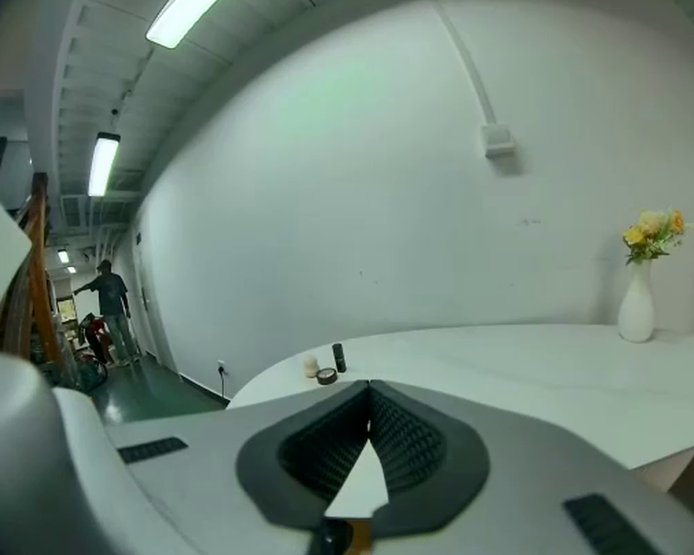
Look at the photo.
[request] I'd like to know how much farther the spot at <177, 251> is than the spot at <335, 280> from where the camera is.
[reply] 0.702 m
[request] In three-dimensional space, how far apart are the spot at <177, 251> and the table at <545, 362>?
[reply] 2.244 m
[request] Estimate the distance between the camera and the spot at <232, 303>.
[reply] 1.164 m
